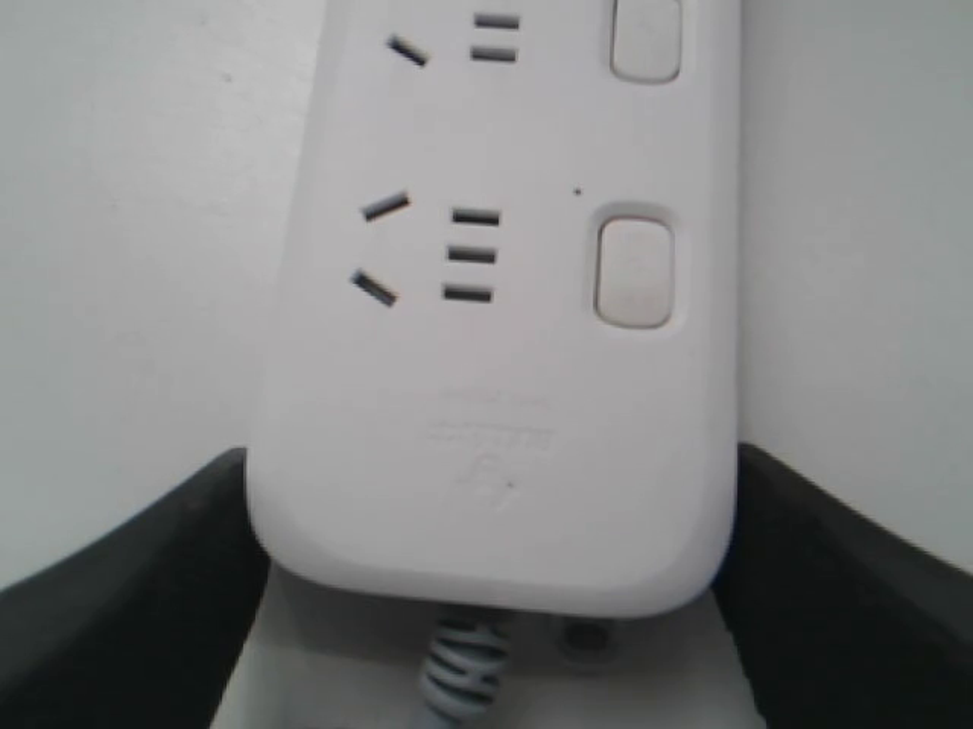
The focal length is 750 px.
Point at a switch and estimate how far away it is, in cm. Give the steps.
Position in the image: (633, 296)
Edge pixels: (598, 273), (672, 273)
Apparent span = 672 - 598 = 74 px
True span ≈ 1.2 cm
Distance = focal length · true span / apparent span = 750 · 1.2 / 74 = 12.2 cm
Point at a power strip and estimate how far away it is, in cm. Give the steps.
Position in the image: (497, 418)
Edge pixels: (280, 304), (735, 309)
Apparent span = √((735 - 280)² + (309 - 304)²) = 455 px
True span ≈ 7.0 cm
Distance = focal length · true span / apparent span = 750 · 7.0 / 455 = 11.5 cm
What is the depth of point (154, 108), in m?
0.156
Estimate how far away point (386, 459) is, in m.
0.105
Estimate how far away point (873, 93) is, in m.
0.156
